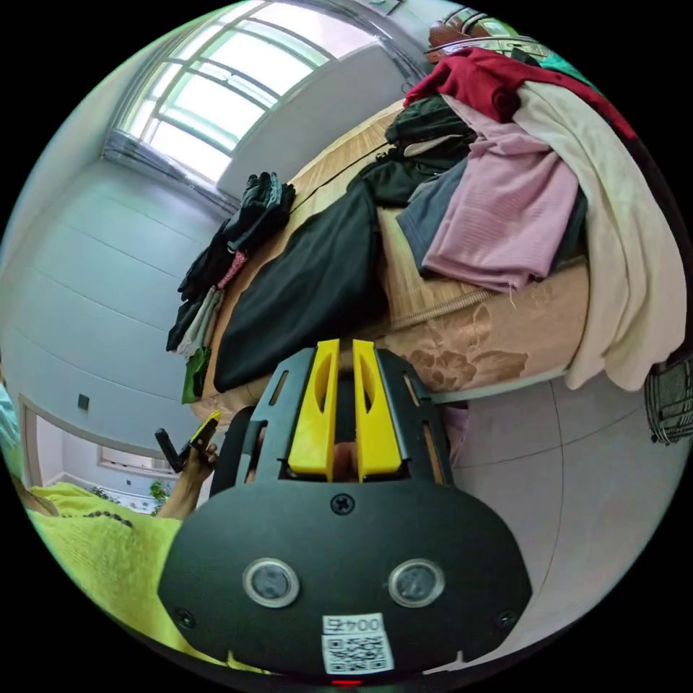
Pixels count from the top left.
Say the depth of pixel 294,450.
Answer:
0.063 m.
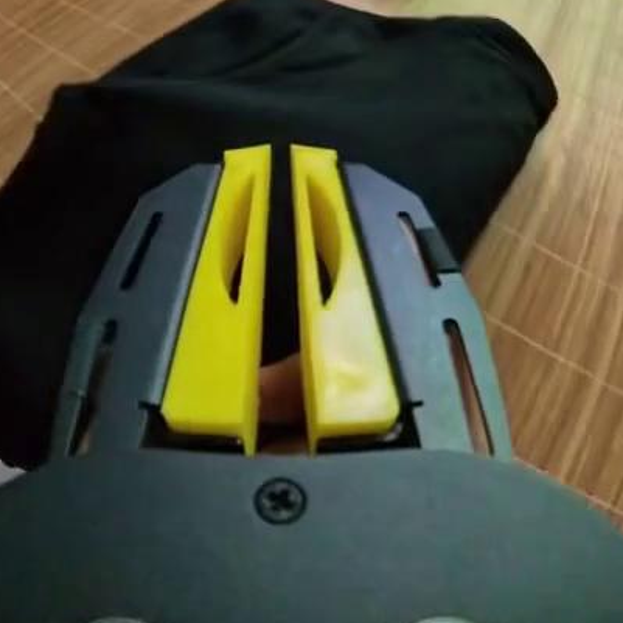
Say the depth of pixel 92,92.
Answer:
0.249 m.
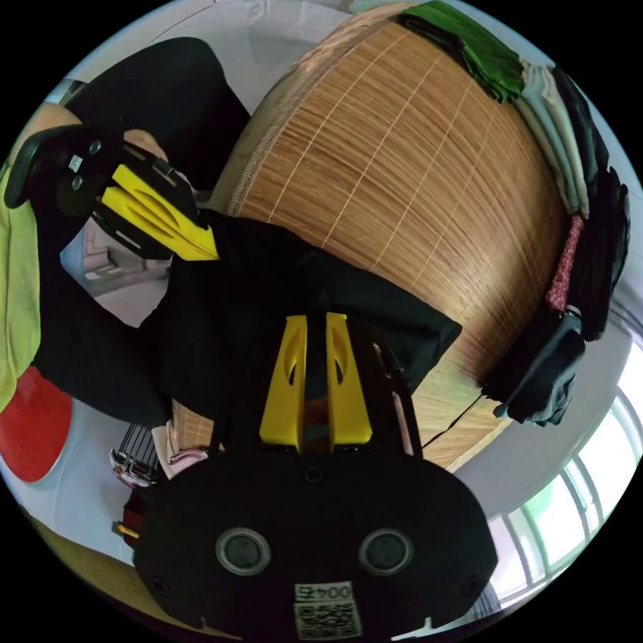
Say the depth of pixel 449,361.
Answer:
0.362 m.
